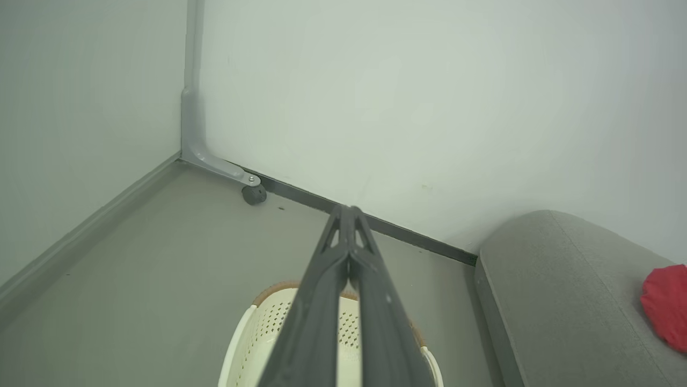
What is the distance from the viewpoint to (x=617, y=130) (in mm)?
567

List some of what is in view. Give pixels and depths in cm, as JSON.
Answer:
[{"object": "basket", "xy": [268, 328], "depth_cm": 46.4}]

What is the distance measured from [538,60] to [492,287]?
1.752ft

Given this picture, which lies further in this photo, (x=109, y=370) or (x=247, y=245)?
(x=247, y=245)

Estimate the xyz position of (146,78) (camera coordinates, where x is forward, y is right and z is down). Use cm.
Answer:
(47.0, -37.0, -23.7)

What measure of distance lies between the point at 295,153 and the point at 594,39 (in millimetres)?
685

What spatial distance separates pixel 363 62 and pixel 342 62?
47 mm

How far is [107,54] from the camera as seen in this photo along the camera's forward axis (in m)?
0.374

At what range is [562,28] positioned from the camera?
47.0 centimetres

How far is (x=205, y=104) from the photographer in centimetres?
65.8

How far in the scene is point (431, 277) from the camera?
799 millimetres

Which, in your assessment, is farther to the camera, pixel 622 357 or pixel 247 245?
pixel 247 245

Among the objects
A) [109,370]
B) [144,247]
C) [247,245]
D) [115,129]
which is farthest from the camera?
[247,245]

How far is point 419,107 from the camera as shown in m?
0.601

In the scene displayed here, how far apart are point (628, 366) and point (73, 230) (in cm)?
94.5

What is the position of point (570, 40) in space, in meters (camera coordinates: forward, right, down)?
(0.480, 0.438, -0.320)

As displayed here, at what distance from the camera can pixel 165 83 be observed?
52.1cm

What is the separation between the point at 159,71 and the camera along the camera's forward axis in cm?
49.6
